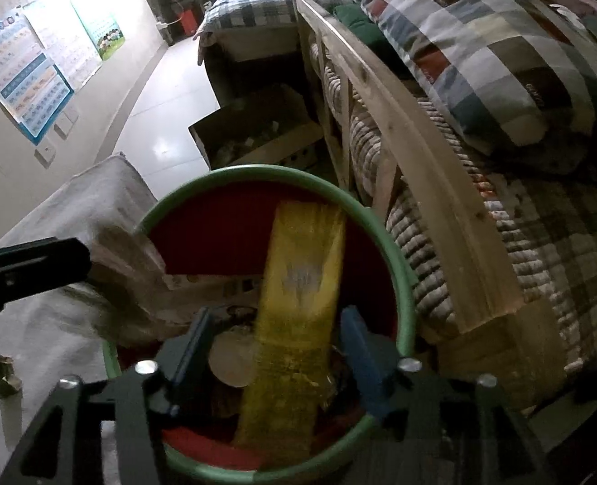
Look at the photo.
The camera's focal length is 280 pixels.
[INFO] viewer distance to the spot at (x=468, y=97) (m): 0.237
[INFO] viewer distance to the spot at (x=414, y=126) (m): 0.168
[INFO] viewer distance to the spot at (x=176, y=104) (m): 1.248
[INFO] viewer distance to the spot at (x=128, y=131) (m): 1.205
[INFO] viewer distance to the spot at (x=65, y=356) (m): 0.198
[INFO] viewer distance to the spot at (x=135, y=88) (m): 1.364
